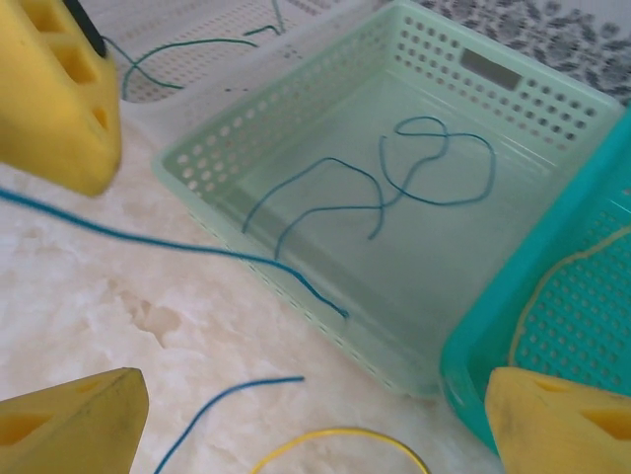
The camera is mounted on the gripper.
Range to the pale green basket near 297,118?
398 millimetres

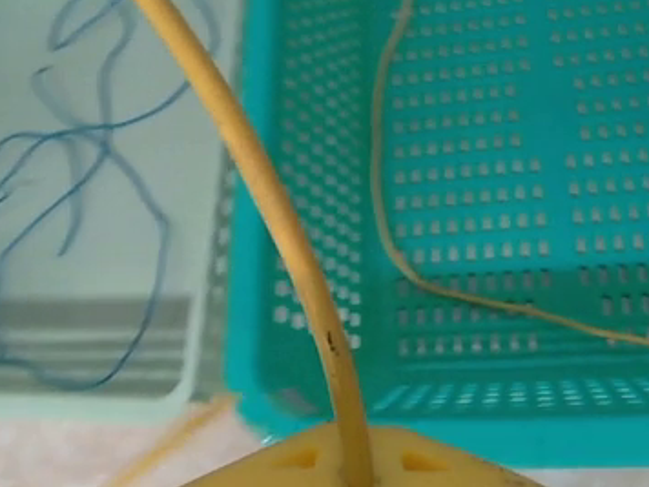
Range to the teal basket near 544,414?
241 millimetres

